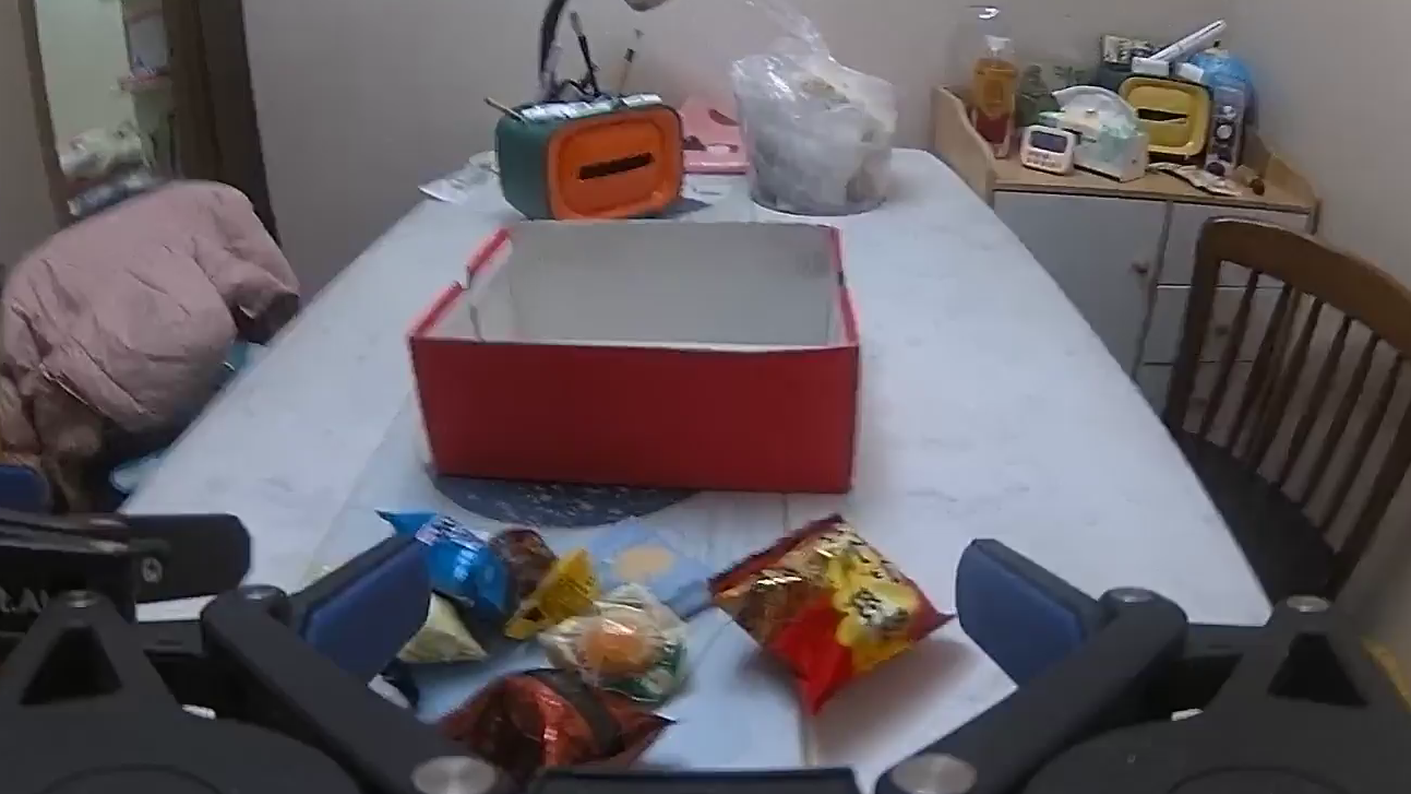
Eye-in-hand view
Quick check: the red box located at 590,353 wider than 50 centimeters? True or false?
false
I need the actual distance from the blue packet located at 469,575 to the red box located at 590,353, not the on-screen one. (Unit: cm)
Looks like 15.1 centimeters.
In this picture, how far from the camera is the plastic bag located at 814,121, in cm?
Somewhere near 94.7 centimeters.
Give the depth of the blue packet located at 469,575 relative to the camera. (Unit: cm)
Somewhere near 37.3 centimeters.
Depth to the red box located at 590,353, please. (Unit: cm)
Somewhere near 46.7 centimeters.
